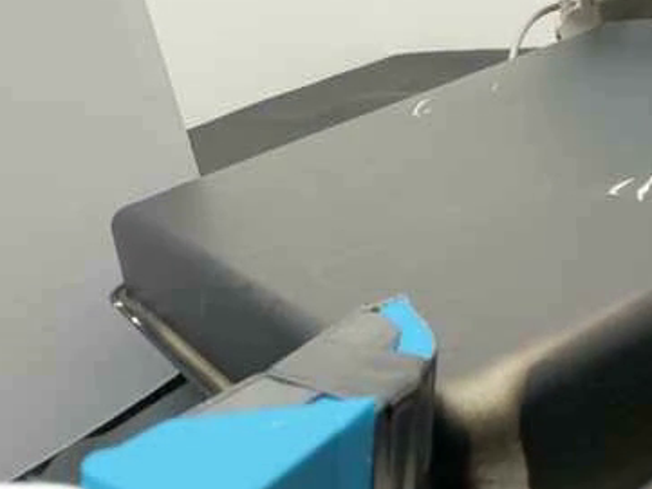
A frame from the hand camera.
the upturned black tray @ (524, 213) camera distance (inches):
10.8
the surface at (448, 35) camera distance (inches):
67.2
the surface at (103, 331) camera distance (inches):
17.2
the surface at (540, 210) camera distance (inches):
10.8
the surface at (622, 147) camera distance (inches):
12.4
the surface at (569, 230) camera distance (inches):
10.0
